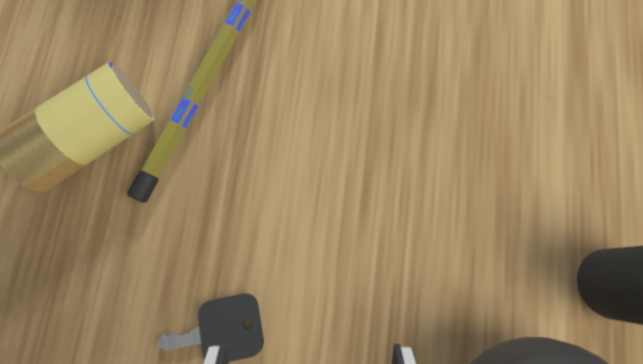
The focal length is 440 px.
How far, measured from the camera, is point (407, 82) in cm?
21.9

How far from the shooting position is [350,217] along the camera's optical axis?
0.207m

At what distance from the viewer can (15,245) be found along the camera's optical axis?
0.700ft

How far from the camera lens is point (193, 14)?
0.765 feet

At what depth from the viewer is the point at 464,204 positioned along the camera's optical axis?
205 millimetres

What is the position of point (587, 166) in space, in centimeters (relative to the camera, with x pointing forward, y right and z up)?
(20.5, 12.4, 0.7)

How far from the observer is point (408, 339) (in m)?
0.195

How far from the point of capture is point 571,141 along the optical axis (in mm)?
208

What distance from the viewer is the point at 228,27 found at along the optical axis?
0.220 metres

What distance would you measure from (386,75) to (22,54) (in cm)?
19.5

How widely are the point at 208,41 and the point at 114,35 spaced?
0.052m

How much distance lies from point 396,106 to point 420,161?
0.030 m

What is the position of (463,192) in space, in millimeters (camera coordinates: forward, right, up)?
(206, 67, -5)

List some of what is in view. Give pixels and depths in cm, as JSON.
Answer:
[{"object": "pencil", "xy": [193, 94], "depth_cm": 21.4}, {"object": "key", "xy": [223, 328], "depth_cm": 19.7}, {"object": "battery", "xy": [72, 129], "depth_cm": 19.1}]
